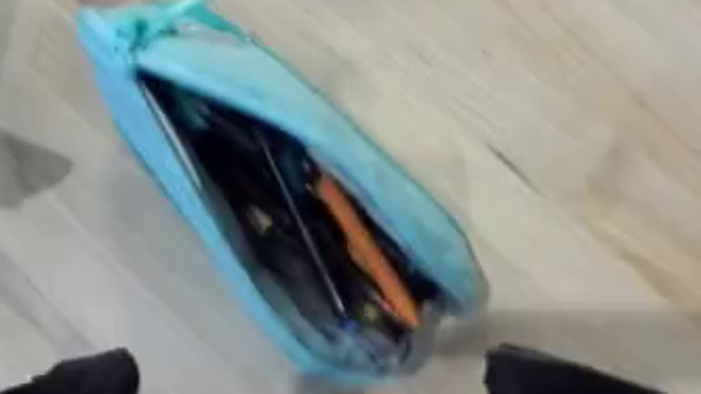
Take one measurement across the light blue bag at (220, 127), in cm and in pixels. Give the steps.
True size: about 21.8 cm
Edge pixels: (108, 8), (428, 349)
Size in pixels = sqrt((428 - 108)^2 + (349 - 8)^2) = 468 px
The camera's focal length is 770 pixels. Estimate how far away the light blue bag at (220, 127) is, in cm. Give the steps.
Depth = focal length * true size / size in pixels = 770 * 21.8 / 468 = 35.9 cm
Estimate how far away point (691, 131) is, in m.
0.380
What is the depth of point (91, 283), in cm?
44.1
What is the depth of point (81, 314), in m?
0.442
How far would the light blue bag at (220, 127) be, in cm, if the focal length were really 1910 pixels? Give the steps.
Depth = focal length * true size / size in pixels = 1910 * 21.8 / 468 = 89.0 cm
